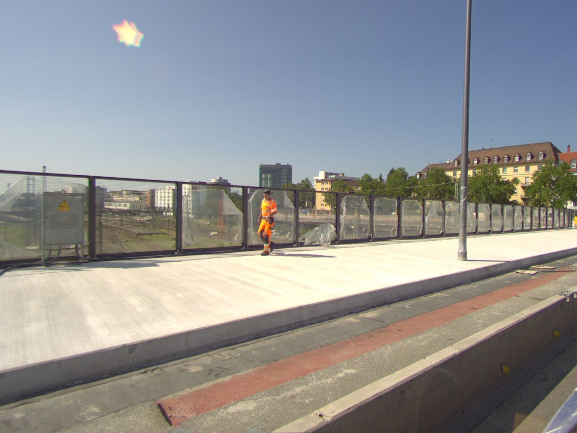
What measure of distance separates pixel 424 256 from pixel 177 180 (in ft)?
23.5

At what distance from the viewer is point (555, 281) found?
791cm

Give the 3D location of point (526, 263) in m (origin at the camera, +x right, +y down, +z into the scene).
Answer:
(7.33, 1.38, 10.83)

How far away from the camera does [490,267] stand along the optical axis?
362 inches

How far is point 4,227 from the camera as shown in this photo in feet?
23.8

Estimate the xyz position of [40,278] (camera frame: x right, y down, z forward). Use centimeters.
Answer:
(-423, 101, 625)

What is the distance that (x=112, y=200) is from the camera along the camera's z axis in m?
8.41

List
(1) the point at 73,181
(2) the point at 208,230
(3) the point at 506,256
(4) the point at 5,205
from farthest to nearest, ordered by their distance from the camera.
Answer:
(3) the point at 506,256 → (2) the point at 208,230 → (1) the point at 73,181 → (4) the point at 5,205

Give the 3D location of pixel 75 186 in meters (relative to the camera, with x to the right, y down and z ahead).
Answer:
(-4.64, -0.63, 7.97)

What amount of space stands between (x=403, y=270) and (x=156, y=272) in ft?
17.1

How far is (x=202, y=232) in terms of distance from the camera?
32.0 ft

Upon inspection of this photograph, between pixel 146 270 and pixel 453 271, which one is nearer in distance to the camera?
pixel 146 270

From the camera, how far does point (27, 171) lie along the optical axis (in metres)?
7.43

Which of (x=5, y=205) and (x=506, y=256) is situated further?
(x=506, y=256)

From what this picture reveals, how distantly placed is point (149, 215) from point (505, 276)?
30.0ft

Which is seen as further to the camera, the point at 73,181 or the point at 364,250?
the point at 364,250

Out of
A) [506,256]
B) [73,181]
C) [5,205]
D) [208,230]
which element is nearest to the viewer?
[5,205]

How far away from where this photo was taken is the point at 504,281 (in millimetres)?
8377

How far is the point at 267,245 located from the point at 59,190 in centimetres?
487

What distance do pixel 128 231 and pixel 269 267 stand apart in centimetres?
359

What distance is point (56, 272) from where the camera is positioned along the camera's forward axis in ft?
21.9

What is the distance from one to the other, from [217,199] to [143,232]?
208 cm

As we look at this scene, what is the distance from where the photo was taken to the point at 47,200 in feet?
23.7
